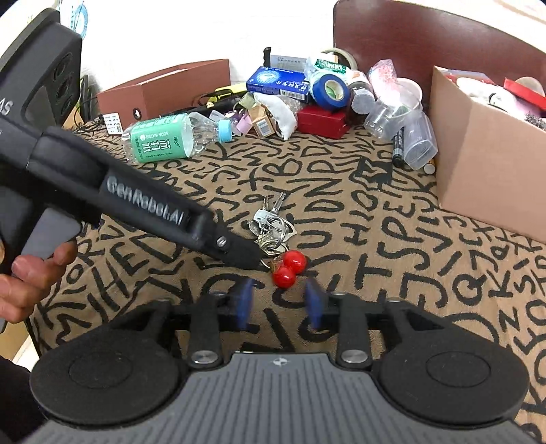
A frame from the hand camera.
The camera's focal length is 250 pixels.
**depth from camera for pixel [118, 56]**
65.1 centimeters

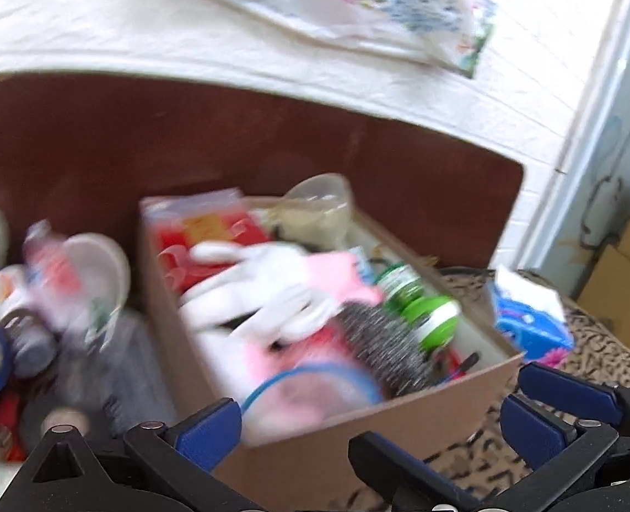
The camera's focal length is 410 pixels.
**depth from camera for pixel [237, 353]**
24.5 centimeters

